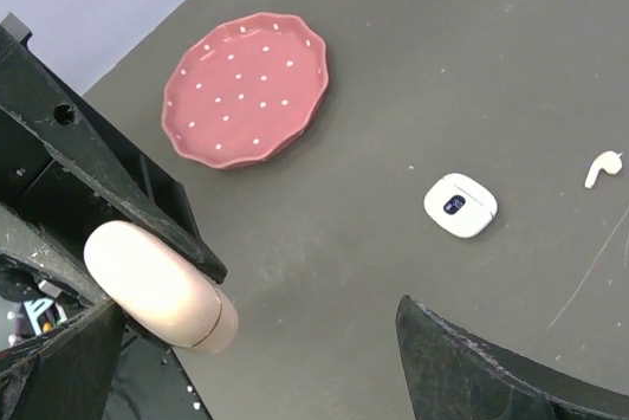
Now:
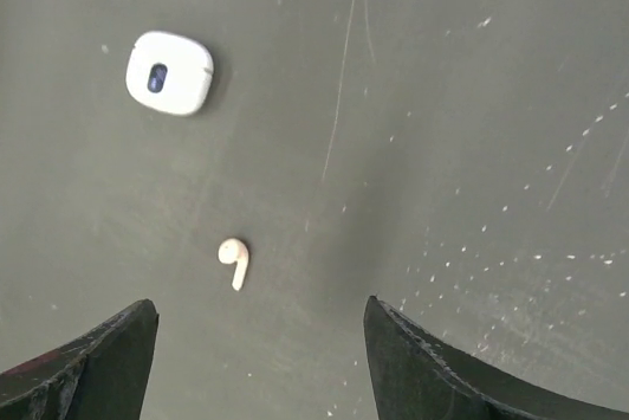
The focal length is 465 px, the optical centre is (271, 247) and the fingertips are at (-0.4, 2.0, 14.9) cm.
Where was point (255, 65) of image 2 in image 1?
[526, 227]
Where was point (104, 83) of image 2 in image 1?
[401, 189]
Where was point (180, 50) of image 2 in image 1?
[479, 194]
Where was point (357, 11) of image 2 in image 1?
[624, 225]
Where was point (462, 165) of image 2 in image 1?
out of view
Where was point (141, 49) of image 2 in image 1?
[448, 181]
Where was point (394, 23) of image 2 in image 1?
out of view
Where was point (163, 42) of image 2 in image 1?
[468, 184]
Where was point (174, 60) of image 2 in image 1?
[471, 199]
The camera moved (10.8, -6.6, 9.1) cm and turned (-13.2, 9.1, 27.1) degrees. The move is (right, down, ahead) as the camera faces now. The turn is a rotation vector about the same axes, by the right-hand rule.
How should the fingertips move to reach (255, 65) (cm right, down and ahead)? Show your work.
Match in image 1: (526, 227)
Lens distortion: small
Corrected for the turn = (526, 227) rotated by (13.2, -9.1, -27.1) degrees = (391, 27)
Shift in x = 391 - 255 = 136 px
Pixels from centre = 391 - 271 = 120 px
Depth = (focal length × move right - pixels from centre × move ahead) / shift = (465 × 10.8 - 120 × 9.1) / 136 = (5022 - 1092) / 136 = 3930 / 136 = 28.9 cm
Right of the camera = (x - centre x) × depth / focal length = (255 - 271) × 28.9 / 465 = -1.0 cm
Down from the camera = (y - centre y) × depth / focal length = (65 - 247) × 28.9 / 465 = -11.3 cm
From the fingertips = (right, down, depth) - fingertips = (-1.0, -11.3, 28.9) - (-0.4, 2.0, 14.9) = (-0.6, -13.3, 14.0) cm
Would closing now pinch that exact spot? no
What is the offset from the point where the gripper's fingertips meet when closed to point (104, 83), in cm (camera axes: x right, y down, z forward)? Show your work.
Match in image 1: (401, 189)
Lens distortion: small
Corrected for the turn = (401, 189) rotated by (13.2, -9.1, -27.1) degrees = (265, 43)
Shift in x = 265 - 104 = 161 px
Pixels from centre = 265 - 271 = -6 px
Depth = (focal length × move right - pixels from centre × move ahead) / shift = (465 × 10.8 - (-6) × 9.1) / 161 = (5022 - (-54.6)) / 161 = 5076.6 / 161 = 31.5 cm
Right of the camera = (x - centre x) × depth / focal length = (104 - 271) × 31.5 / 465 = -11.3 cm
Down from the camera = (y - centre y) × depth / focal length = (83 - 247) × 31.5 / 465 = -11.1 cm
From the fingertips = (right, down, depth) - fingertips = (-11.3, -11.1, 31.5) - (-0.4, 2.0, 14.9) = (-10.9, -13.1, 16.6) cm
Would closing now pinch that exact spot? no
